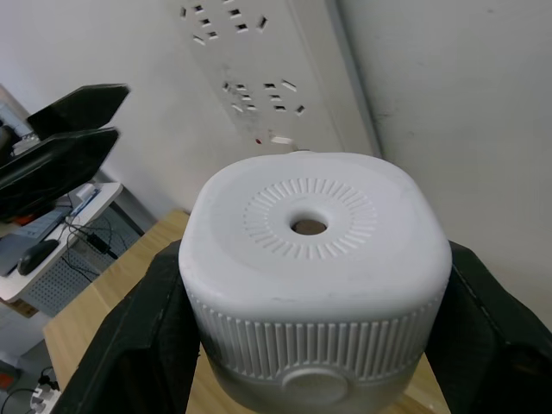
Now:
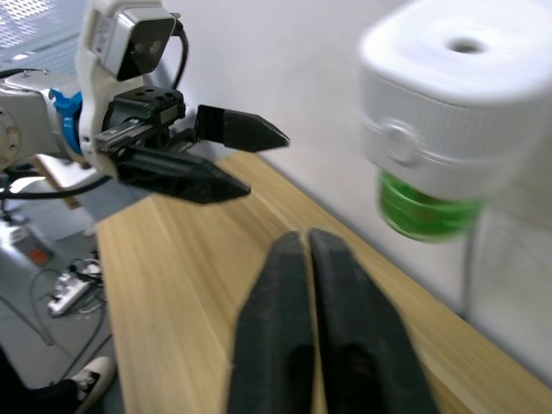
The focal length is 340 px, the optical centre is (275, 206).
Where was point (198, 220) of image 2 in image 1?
hidden
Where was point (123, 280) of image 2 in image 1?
hidden
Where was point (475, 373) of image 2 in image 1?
hidden
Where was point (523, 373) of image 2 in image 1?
hidden
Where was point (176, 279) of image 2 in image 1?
hidden
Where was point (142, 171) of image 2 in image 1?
moved
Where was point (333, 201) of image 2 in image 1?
hidden
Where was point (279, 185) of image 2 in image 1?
hidden
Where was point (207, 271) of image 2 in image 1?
hidden
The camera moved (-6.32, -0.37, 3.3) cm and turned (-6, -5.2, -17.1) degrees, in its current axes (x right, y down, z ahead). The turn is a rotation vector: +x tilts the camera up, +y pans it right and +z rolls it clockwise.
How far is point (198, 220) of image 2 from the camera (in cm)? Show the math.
Same point in image 1: hidden, so can't triangulate
Depth: about 50.9 cm
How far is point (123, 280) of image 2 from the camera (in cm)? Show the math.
Same point in image 1: hidden, so can't triangulate
Depth: about 45.7 cm
